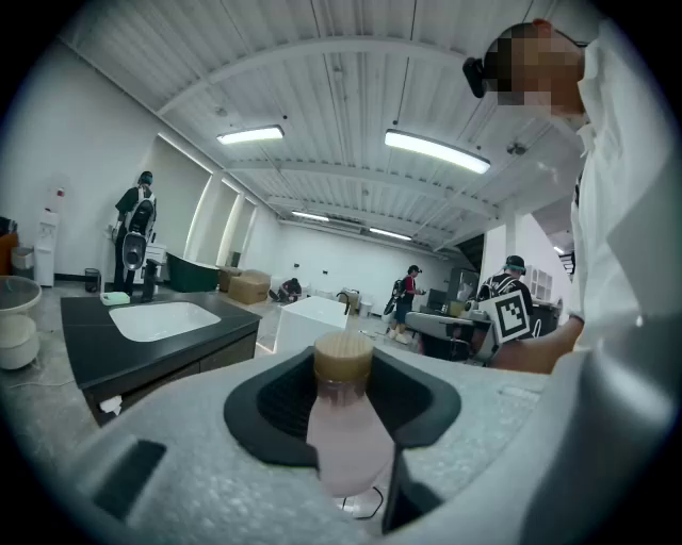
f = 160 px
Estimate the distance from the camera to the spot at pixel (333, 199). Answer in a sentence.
From the viewpoint of this photo, the spot at pixel (333, 199) is 4.00 metres away.
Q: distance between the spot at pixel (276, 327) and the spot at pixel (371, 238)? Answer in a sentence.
The spot at pixel (276, 327) and the spot at pixel (371, 238) sit about 3.81 metres from each other.
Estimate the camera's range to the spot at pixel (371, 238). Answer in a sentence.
Along the camera's viewing axis, the spot at pixel (371, 238) is 5.07 metres out.
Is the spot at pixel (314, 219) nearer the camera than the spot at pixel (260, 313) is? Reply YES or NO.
NO
